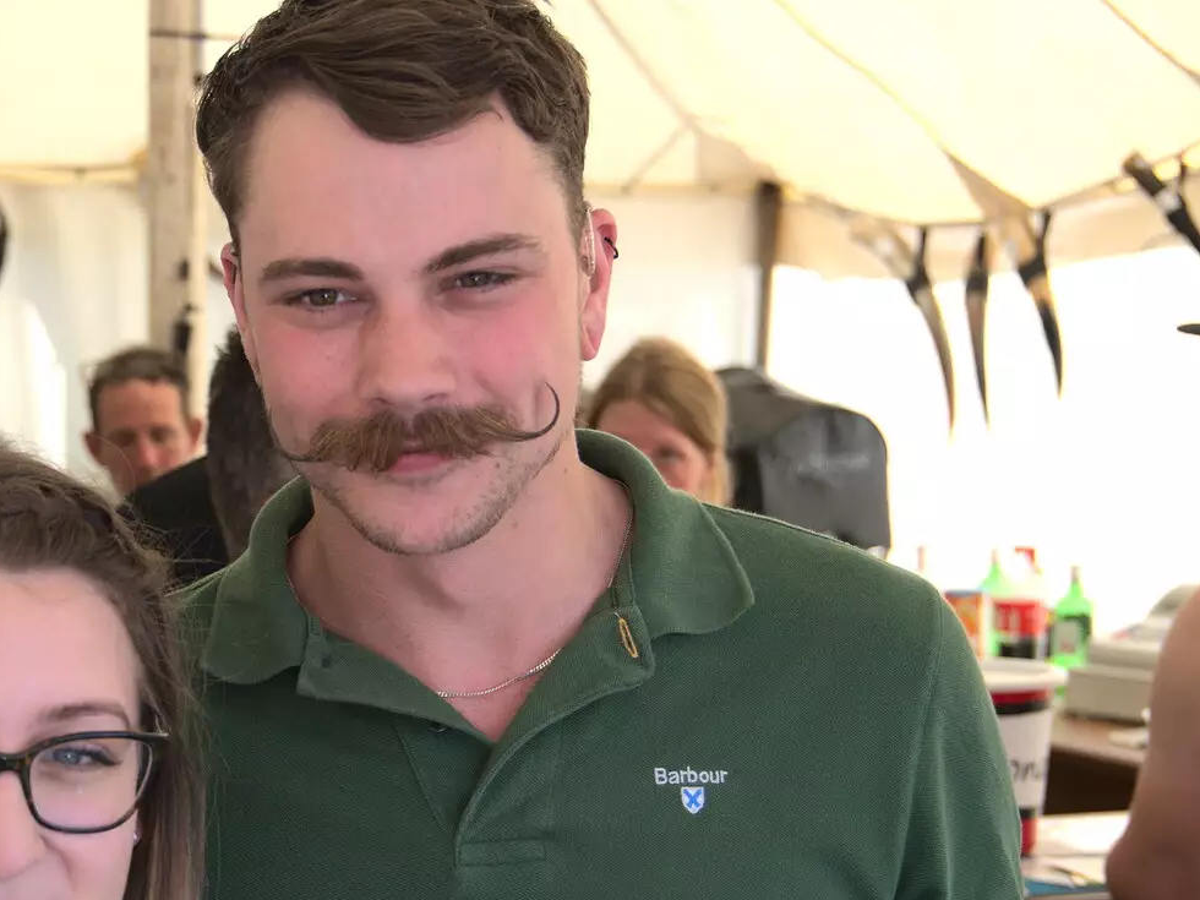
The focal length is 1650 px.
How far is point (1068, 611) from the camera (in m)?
5.457
